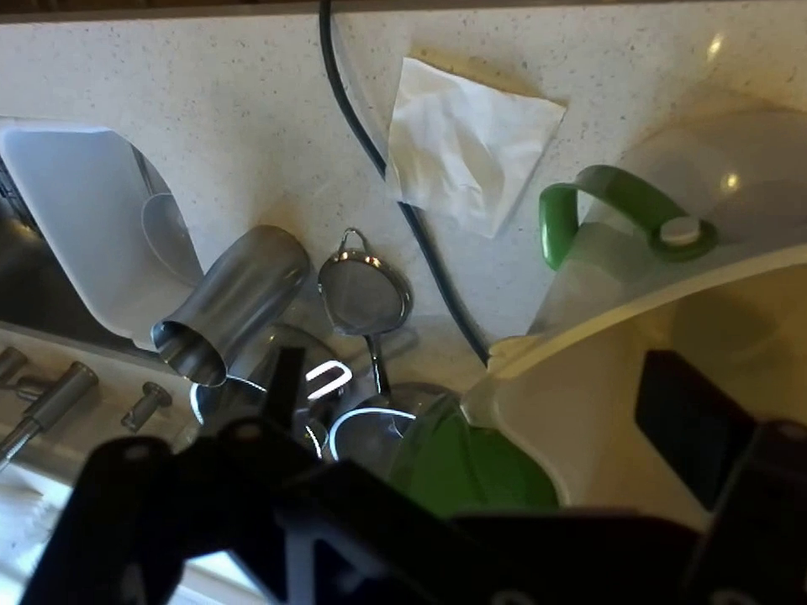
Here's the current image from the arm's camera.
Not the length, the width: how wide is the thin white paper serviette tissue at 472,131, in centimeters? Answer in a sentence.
A grasp on the thin white paper serviette tissue at 472,131 requires a jaw opening of about 11.7 cm.
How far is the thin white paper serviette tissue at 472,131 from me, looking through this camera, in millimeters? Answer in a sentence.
The depth of the thin white paper serviette tissue at 472,131 is 472 mm.
